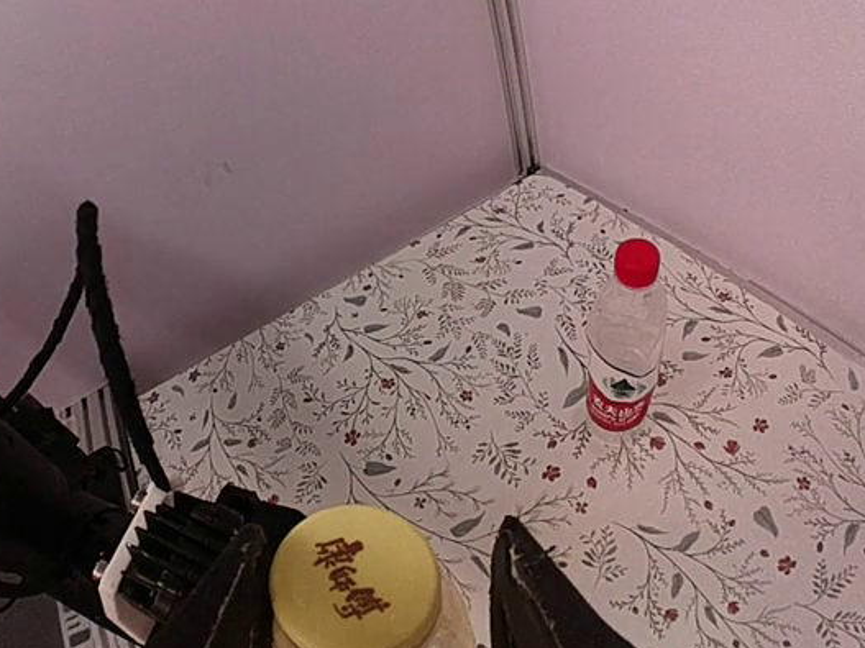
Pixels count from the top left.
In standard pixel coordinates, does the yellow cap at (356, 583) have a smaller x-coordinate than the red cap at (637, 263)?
Yes
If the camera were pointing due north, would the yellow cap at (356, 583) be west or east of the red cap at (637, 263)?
West
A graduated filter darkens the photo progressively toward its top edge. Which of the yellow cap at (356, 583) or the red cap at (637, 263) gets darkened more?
The red cap
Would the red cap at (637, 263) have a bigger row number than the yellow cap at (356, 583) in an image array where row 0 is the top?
No
